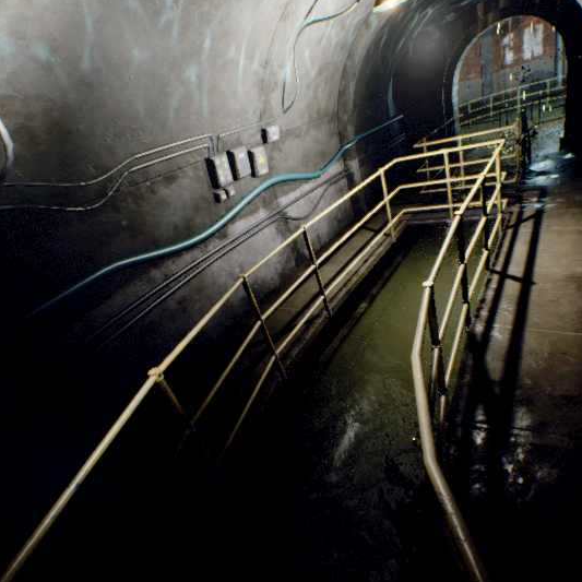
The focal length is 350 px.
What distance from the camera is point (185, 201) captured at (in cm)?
447

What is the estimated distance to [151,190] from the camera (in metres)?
4.06

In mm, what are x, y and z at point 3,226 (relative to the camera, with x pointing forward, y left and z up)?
(2792, 2166, 488)

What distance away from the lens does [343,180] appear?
761 centimetres

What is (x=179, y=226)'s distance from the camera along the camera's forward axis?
14.6 feet

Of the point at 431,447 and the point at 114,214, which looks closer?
the point at 431,447

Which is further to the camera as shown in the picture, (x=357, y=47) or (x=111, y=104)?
(x=357, y=47)

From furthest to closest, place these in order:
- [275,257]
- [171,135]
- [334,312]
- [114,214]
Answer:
1. [275,257]
2. [334,312]
3. [171,135]
4. [114,214]

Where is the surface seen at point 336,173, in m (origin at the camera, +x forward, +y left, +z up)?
(7.37, -0.99, 2.50)

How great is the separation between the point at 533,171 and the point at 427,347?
5253mm

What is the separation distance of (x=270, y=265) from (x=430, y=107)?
1006 centimetres

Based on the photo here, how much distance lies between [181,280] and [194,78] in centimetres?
232

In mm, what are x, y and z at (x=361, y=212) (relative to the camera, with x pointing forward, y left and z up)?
(7915, -1641, 1799)

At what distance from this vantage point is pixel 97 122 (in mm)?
3301

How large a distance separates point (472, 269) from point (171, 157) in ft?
18.0

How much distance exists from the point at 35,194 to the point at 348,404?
393 centimetres

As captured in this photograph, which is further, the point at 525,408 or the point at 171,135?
the point at 171,135

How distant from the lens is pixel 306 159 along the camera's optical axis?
21.2 feet

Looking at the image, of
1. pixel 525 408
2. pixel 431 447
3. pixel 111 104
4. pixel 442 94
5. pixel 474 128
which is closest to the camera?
pixel 431 447

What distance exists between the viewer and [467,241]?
7522 millimetres

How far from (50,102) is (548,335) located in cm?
469

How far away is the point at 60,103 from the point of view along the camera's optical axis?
9.52ft

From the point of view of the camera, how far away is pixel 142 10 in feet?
9.76
